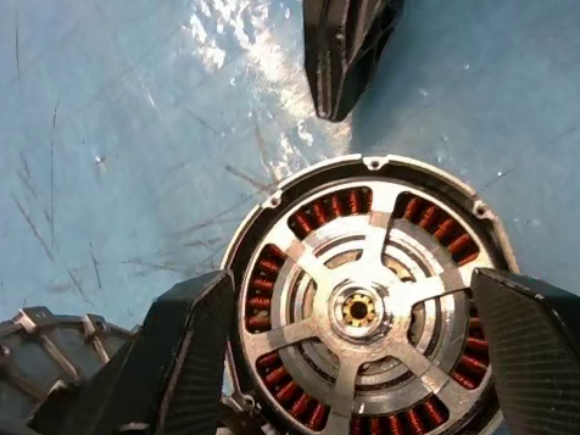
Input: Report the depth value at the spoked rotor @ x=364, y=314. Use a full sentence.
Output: In camera coordinates, the spoked rotor @ x=364, y=314 has a depth of 13.7 centimetres.
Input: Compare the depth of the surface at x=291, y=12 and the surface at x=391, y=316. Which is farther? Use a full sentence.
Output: Between the surface at x=291, y=12 and the surface at x=391, y=316, the one lying at greater depth is the surface at x=291, y=12.
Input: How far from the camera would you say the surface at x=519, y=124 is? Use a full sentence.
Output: The distance from the camera to the surface at x=519, y=124 is 16.3 centimetres.
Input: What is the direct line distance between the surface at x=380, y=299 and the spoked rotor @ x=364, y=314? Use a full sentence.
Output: The surface at x=380, y=299 and the spoked rotor @ x=364, y=314 sit about 0.7 centimetres from each other.
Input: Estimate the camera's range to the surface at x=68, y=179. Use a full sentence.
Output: In camera coordinates, the surface at x=68, y=179 has a depth of 23.4 centimetres.
